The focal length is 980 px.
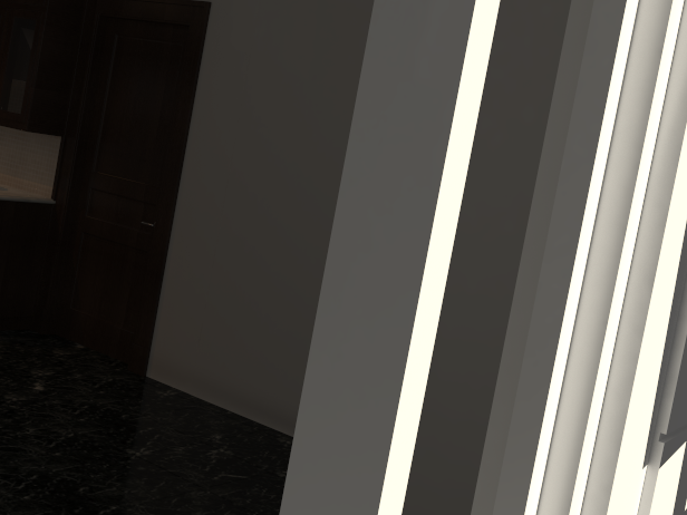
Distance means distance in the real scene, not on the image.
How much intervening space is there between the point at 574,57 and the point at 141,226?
4734mm

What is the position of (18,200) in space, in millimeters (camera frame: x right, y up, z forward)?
(-2125, 378, 6474)

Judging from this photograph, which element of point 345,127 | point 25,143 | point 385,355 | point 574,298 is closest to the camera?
point 385,355

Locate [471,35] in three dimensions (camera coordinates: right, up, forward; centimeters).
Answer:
(16, 28, 122)

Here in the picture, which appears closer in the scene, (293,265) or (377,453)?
(377,453)

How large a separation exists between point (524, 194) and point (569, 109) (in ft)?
5.20

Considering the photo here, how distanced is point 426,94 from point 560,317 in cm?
75

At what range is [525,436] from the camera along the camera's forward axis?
1.89m

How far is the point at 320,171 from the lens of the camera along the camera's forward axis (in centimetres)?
540

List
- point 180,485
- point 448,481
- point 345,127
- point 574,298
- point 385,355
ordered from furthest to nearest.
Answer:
point 345,127
point 180,485
point 448,481
point 574,298
point 385,355

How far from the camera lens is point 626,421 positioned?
1919 millimetres

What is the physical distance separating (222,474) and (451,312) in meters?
1.60

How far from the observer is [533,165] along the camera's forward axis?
3.54 meters

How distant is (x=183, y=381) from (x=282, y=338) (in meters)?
0.82

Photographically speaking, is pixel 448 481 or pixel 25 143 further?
pixel 25 143

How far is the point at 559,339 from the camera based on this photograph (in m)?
1.86

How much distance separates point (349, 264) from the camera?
1.32 m

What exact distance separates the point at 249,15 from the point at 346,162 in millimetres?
4636

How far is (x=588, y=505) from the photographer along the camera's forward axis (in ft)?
6.43

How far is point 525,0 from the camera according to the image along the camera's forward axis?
3.56 meters

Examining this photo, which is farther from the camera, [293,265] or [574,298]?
[293,265]

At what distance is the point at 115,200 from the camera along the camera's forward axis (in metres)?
6.51

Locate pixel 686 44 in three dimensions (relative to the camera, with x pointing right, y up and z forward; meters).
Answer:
(0.66, 0.41, 1.85)
